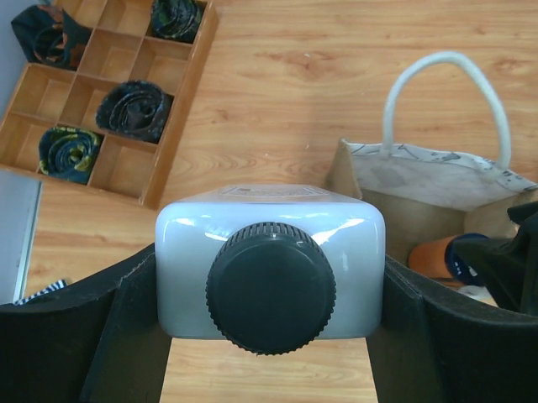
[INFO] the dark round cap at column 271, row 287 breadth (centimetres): 3
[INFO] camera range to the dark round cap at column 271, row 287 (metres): 0.09
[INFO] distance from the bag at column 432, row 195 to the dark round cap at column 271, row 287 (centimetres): 43
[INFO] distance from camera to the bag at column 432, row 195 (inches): 18
